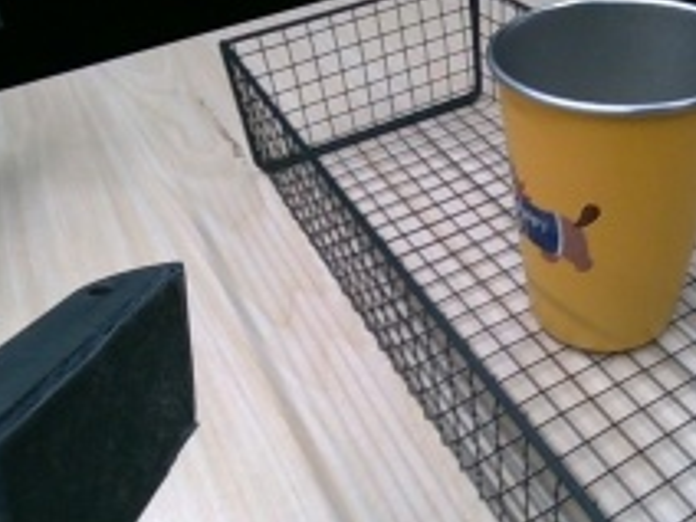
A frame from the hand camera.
Prompt: What's the camera depth reading for the cup at x=615, y=172?
Response: roughly 20.3 centimetres

Prompt: Which one is more in the foreground, the basket at x=352, y=54 or pixel x=198, y=215?
Response: pixel x=198, y=215

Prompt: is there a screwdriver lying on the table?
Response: No, there's no screwdriver in view.

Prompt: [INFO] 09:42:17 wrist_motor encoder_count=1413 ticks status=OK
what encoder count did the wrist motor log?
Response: 1413 ticks

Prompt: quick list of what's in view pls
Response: yellow cup, black wire basket, wooden surface, dark gripper finger

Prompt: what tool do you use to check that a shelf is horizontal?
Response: a spirit level

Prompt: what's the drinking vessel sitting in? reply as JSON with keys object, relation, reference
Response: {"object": "yellow cup", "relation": "in", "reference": "black wire basket"}

